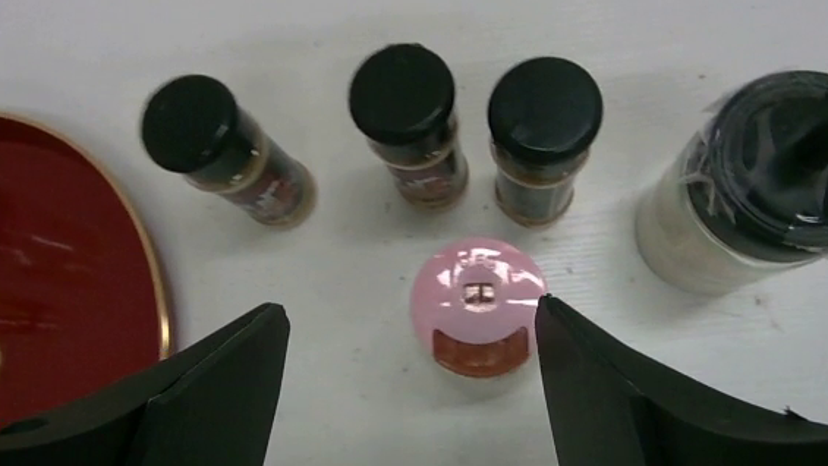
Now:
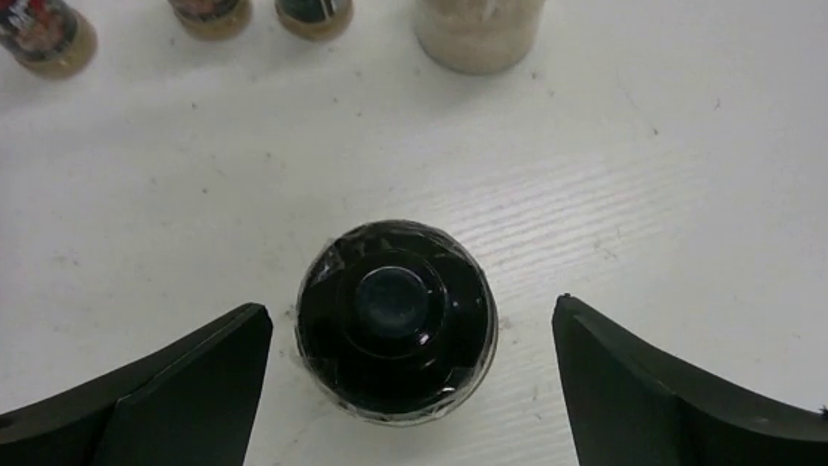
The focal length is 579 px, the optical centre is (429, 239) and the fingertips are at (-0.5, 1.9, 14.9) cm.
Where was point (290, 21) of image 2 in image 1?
[510, 211]
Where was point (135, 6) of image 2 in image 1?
[356, 163]
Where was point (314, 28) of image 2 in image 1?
[532, 221]
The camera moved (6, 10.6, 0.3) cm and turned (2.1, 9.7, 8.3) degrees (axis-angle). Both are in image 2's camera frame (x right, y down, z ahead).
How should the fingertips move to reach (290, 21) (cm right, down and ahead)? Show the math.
Same point in image 1: (510, 211)
Lens distortion: small
Corrected for the turn = (510, 211) rotated by (-2.1, -9.7, -8.3) degrees = (408, 228)
Shift in y = 228 − 21 = 207 px
Pixels from centre = 228 − 239 = -11 px
Depth = (focal length × move down − pixels from centre × move ahead) ÷ shift = (579 × 10.6 − (-11) × 0.3) ÷ 207 = (6137.4 − (-3.3)) ÷ 207 = 6140.7 ÷ 207 = 29.7 cm
Right of the camera = (x − centre x) × depth ÷ focal length = (290 − 429) × 29.7 ÷ 579 = -7.1 cm
Down from the camera = (y − centre y) × depth ÷ focal length = (21 − 239) × 29.7 ÷ 579 = -11.2 cm
Offset = (right, down, depth) − fingertips = (-7.1, -11.2, 29.7) − (-0.5, 1.9, 14.9) = (-6.6, -13.1, 14.8) cm
If I closed now, would that point be between the fingertips? no
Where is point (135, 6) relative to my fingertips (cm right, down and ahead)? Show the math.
Same point in image 1: (356, 163)
Lens distortion: small
Corrected for the turn = (356, 163) rotated by (-2.1, -9.7, -8.3) degrees = (245, 201)
Shift in y = 201 − 6 = 195 px
Pixels from centre = 201 − 239 = -38 px
Depth = (focal length × move down − pixels from centre × move ahead) ÷ shift = (579 × 10.6 − (-38) × 0.3) ÷ 195 = (6137.4 − (-11.4)) ÷ 195 = 6148.8 ÷ 195 = 31.5 cm
Right of the camera ≈ -16.2 cm
Down from the camera ≈ -12.9 cm
Offset = (right, down, depth) − fingertips = (-16.2, -12.9, 31.5) − (-0.5, 1.9, 14.9) = (-15.7, -14.8, 16.6) cm
If I closed now, would that point be between the fingertips? no
